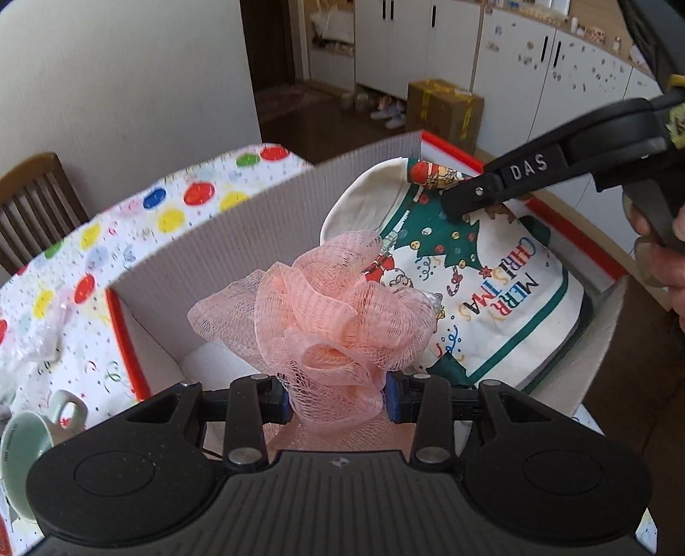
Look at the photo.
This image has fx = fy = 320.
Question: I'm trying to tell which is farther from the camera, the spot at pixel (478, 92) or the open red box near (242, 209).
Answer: the spot at pixel (478, 92)

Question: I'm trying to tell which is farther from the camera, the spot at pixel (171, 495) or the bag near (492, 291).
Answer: the bag near (492, 291)

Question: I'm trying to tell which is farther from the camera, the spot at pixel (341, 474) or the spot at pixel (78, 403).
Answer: the spot at pixel (78, 403)

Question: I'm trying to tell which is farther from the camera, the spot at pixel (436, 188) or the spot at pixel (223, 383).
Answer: the spot at pixel (223, 383)

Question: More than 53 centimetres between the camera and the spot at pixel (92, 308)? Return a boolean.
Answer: false

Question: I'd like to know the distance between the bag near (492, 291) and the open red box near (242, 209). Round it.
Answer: 17 centimetres

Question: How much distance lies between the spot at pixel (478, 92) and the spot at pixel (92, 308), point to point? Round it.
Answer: 193 centimetres

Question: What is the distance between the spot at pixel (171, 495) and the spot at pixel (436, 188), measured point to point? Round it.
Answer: 21 centimetres

